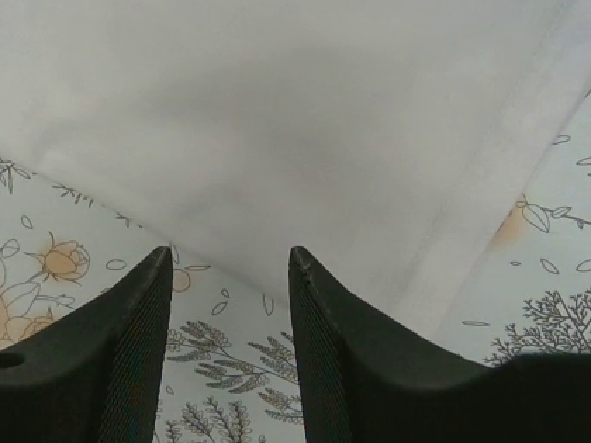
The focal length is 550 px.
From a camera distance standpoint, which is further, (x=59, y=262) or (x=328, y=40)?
(x=59, y=262)

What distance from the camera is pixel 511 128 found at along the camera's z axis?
18.8 cm

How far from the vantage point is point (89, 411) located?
0.065 m

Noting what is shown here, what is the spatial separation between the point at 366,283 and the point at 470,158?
0.057 metres

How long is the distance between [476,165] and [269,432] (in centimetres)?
13.0

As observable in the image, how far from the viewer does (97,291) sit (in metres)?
0.214

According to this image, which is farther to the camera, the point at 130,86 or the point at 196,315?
the point at 196,315

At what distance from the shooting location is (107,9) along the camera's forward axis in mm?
183

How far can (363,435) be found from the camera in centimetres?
6.3

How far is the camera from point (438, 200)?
19.6 centimetres

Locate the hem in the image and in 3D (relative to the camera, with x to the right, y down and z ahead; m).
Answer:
(462, 242), at (0.057, 0.007, 0.200)

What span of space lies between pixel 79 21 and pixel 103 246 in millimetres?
84

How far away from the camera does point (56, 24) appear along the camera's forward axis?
0.608 ft

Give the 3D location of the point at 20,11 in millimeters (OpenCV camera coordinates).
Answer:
(-99, -75, 185)

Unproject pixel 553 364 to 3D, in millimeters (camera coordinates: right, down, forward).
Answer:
(16, 9, 36)

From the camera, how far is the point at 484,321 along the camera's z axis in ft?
0.680

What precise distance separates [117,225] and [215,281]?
4.3cm
